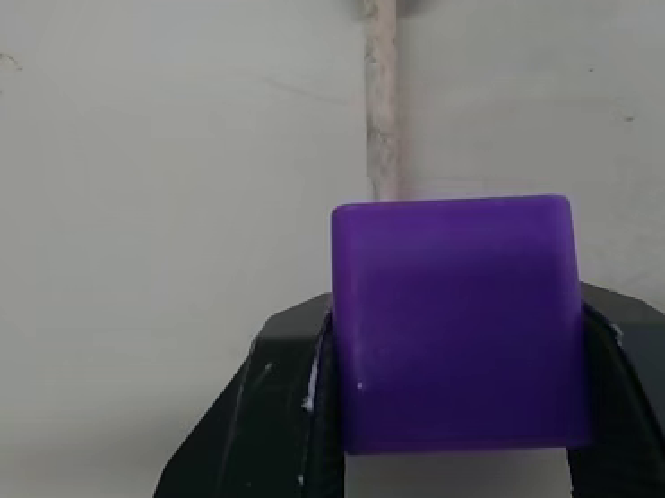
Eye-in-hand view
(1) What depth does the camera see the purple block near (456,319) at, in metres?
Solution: 0.079
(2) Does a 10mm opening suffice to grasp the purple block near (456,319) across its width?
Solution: no
